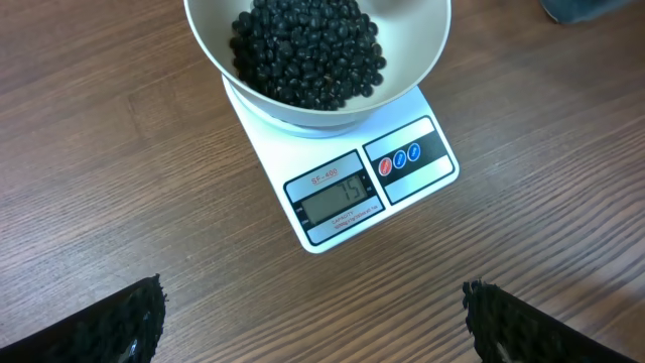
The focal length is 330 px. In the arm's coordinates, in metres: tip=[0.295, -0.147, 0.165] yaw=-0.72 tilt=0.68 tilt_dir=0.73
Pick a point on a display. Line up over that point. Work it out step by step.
Display: pixel (320, 206)
Where the gripper would land: (301, 269)
Error right in the picture ≈ 0.014 m
Error up in the picture ≈ 0.049 m
Picture right, in the arm's axes = (cos(yaw), sin(yaw)) = (cos(-0.72), sin(-0.72)) = (0.752, -0.659)
Picture up, in the arm's axes = (-sin(yaw), cos(yaw)) = (0.659, 0.752)
Move = error right × picture right + error up × picture up = 0.014 × (0.752, -0.659) + 0.049 × (0.659, 0.752) = (0.043, 0.028) m
Goal = tip + move = (0.295, -0.147) + (0.043, 0.028) = (0.338, -0.119) m
Distance to move = √(0.043² + 0.028²) = 0.051 m
Already lined up (within 0.02 m)? 0.051 ≥ 0.02, so no
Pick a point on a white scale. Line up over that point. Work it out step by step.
White scale: pixel (350, 172)
Where the gripper would land: (301, 269)
Error right in the picture ≈ 0.038 m
Error up in the picture ≈ 0.077 m
Picture right, in the arm's axes = (cos(yaw), sin(yaw)) = (cos(-0.72), sin(-0.72)) = (0.752, -0.659)
Picture up, in the arm's axes = (-sin(yaw), cos(yaw)) = (0.659, 0.752)
Move = error right × picture right + error up × picture up = 0.038 × (0.752, -0.659) + 0.077 × (0.659, 0.752) = (0.079, 0.033) m
Goal = tip + move = (0.295, -0.147) + (0.079, 0.033) = (0.374, -0.114) m
Distance to move = √(0.079² + 0.033²) = 0.086 m
Already lined up (within 0.02 m)? 0.086 ≥ 0.02, so no
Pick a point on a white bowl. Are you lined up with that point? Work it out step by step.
White bowl: pixel (413, 20)
Where the gripper would land: (301, 269)
Error right in the picture ≈ 0.079 m
Error up in the picture ≈ 0.182 m
Picture right, in the arm's axes = (cos(yaw), sin(yaw)) = (cos(-0.72), sin(-0.72)) = (0.752, -0.659)
Picture up, in the arm's axes = (-sin(yaw), cos(yaw)) = (0.659, 0.752)
Move = error right × picture right + error up × picture up = 0.079 × (0.752, -0.659) + 0.182 × (0.659, 0.752) = (0.179, 0.085) m
Goal = tip + move = (0.295, -0.147) + (0.179, 0.085) = (0.474, -0.062) m
Distance to move = √(0.179² + 0.085²) = 0.198 m
Lined up (within 0.02 m)? 0.198 ≥ 0.02, so no
